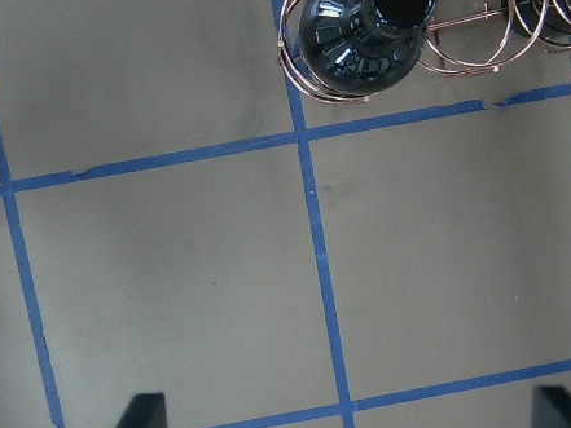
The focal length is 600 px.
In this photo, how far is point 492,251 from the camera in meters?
0.511

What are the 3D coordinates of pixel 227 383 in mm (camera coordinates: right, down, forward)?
(-50, 146, 526)

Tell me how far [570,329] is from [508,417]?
0.095 m

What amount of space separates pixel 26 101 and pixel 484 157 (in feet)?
1.246

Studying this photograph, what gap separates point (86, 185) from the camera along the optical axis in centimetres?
49.7

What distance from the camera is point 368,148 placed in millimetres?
495

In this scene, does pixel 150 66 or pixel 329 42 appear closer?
pixel 329 42

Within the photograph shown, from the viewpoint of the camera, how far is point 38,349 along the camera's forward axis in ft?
1.702

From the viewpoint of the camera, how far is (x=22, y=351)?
519 millimetres

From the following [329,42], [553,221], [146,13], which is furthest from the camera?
[553,221]

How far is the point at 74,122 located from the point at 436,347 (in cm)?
36.0

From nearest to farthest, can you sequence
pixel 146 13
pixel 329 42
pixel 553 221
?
pixel 329 42
pixel 146 13
pixel 553 221

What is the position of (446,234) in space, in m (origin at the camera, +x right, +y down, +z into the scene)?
(0.137, 0.018, 0.508)

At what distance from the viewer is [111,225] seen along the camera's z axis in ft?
1.649

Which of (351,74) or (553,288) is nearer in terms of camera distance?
(351,74)

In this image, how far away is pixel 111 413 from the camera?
52.9 cm

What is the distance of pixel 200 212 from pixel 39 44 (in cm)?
18.6

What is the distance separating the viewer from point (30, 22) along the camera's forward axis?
0.475m

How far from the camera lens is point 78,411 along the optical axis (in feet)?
1.733

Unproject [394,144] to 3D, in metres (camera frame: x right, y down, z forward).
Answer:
(0.091, -0.058, 0.495)

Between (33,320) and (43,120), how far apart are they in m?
0.167

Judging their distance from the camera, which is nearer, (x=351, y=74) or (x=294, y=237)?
(x=351, y=74)

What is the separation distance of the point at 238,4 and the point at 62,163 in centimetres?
19.4
